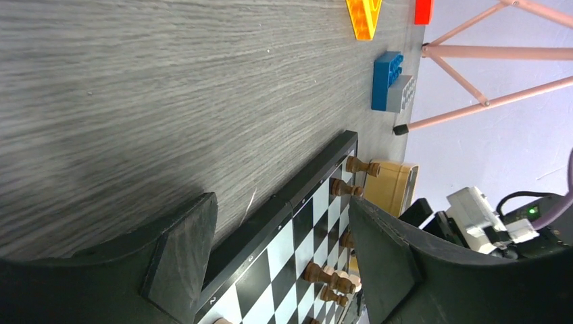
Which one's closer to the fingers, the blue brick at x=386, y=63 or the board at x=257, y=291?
the board
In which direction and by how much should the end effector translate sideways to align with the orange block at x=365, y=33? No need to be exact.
right by 80 millimetres
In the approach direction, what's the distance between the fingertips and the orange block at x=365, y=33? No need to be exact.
196 millimetres
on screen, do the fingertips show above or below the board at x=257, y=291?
above
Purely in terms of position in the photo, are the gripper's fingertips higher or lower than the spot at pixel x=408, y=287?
higher
